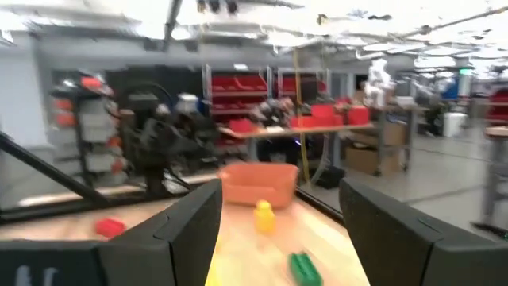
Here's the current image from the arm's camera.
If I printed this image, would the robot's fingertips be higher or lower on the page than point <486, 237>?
In the image, the robot's fingertips appear higher than point <486, 237>.
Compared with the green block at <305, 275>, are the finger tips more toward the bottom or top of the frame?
The finger tips are closer to the top edge than the green block at <305, 275>.
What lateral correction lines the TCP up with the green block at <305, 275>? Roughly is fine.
6 centimeters to the right, more or less.
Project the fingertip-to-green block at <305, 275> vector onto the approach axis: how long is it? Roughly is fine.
Approximately 18 centimeters.
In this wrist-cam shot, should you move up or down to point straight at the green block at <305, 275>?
That's a move down.
